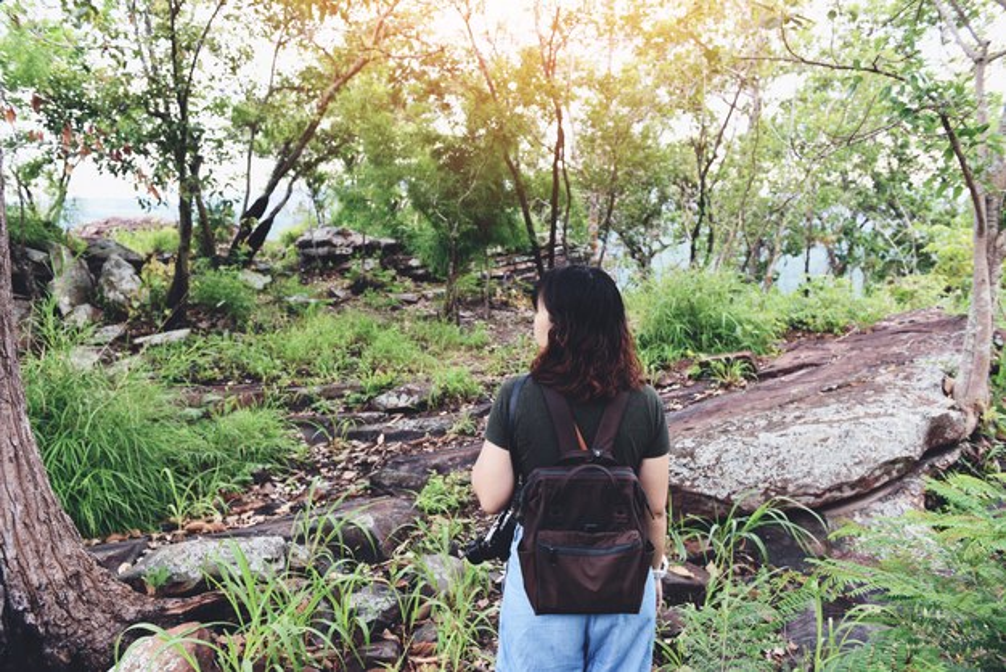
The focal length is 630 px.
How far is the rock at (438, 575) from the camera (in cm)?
352.7
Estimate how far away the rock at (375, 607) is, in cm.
330.1
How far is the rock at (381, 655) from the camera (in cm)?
299.6
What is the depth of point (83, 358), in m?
5.38
